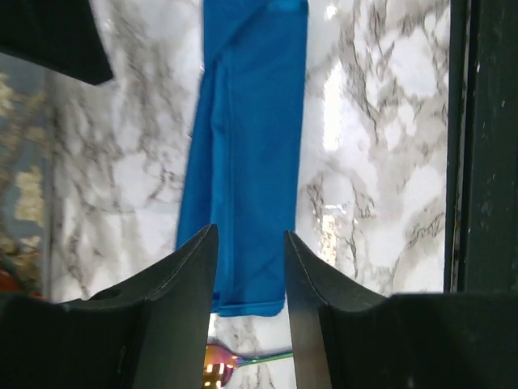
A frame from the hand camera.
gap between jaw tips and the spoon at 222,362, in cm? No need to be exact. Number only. 15
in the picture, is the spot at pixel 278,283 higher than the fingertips no
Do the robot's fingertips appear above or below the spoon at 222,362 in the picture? above
